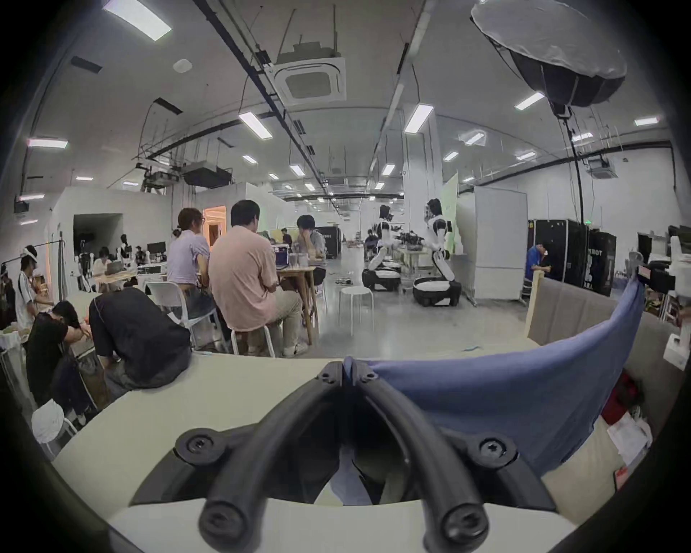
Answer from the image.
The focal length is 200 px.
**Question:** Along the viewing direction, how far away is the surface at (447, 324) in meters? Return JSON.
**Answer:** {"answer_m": 2.19}

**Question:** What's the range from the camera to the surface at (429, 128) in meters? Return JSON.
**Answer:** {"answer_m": 4.69}

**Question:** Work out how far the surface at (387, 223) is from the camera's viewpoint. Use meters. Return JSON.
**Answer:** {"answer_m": 3.46}

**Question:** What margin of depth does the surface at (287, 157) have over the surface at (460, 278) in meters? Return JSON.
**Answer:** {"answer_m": 3.10}

